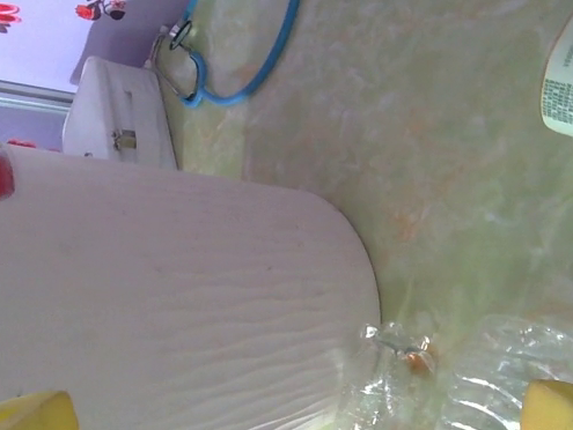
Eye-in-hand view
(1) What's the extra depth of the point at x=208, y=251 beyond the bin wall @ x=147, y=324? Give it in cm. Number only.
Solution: 3.9
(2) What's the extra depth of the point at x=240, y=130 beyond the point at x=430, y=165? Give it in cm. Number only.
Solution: 19.3
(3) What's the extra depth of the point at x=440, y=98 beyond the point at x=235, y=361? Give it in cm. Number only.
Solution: 6.3
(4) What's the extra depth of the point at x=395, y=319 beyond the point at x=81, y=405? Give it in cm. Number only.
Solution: 14.5
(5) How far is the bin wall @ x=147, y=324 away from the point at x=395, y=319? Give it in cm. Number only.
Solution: 19.3
